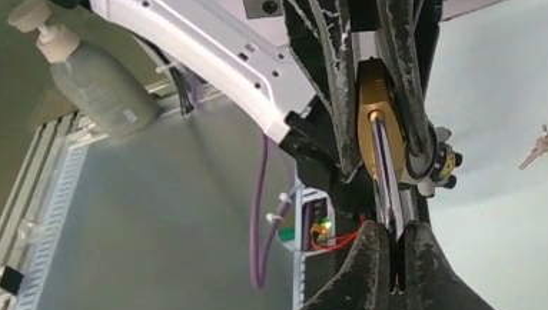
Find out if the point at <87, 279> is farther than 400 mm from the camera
yes

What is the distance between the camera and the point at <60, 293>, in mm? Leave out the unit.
781

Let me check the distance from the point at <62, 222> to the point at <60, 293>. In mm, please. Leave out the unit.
120

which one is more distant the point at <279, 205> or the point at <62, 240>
point at <62, 240>

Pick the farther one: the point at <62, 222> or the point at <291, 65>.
point at <62, 222>

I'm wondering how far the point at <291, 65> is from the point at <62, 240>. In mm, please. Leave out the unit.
455

